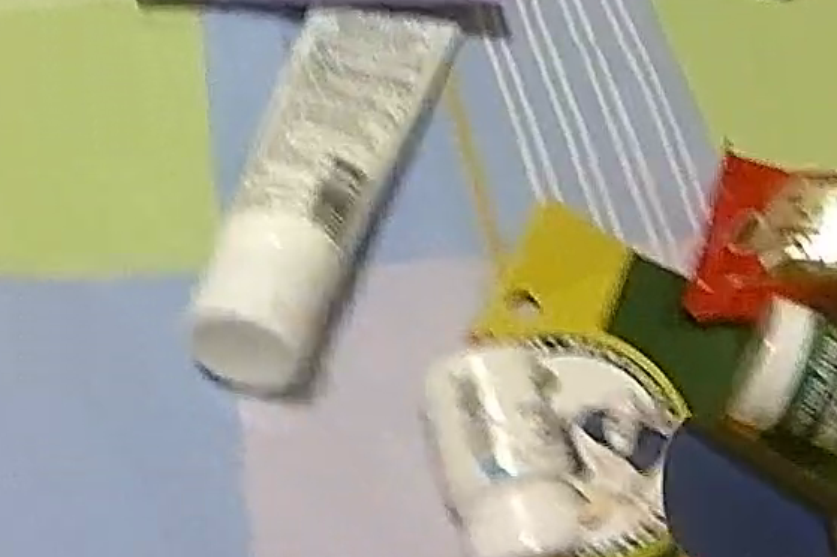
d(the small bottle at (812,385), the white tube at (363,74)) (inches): 5.7
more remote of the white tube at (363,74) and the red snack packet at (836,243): white tube
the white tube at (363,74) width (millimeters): 33
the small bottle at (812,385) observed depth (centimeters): 23.5
